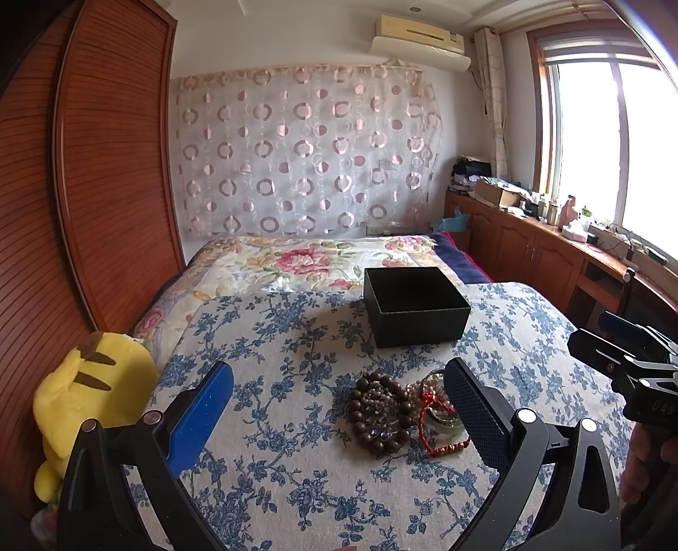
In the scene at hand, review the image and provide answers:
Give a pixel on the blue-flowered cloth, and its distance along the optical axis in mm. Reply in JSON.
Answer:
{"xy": [297, 348], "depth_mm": 334}

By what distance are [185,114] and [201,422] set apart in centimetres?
241.3

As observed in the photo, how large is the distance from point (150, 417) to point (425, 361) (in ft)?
1.004

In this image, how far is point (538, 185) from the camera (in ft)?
4.788

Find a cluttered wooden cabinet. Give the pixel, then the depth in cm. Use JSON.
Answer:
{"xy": [547, 246], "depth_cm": 112.7}

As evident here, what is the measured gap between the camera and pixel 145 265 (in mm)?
880

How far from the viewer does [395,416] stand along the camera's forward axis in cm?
22.5

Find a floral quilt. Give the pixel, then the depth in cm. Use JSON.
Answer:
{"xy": [305, 263], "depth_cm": 126.0}

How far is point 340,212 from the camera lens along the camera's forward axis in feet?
7.099

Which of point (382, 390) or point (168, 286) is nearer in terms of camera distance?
point (382, 390)

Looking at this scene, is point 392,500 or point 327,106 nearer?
point 392,500

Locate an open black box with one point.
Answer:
(413, 305)

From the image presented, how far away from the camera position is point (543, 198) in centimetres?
137.2

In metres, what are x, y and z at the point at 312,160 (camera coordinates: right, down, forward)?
(-0.208, -1.031, 1.923)

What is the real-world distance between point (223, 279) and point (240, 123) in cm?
146.1

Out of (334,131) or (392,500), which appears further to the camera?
(334,131)

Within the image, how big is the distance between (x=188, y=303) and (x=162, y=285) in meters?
0.382

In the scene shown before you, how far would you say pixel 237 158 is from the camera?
181.1 cm

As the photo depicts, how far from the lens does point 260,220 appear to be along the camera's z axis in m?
2.094

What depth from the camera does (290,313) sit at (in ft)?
1.319

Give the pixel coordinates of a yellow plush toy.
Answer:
(91, 399)

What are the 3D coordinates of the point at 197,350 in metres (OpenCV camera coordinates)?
(-0.198, 0.086, 0.321)

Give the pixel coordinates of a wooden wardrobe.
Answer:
(106, 178)
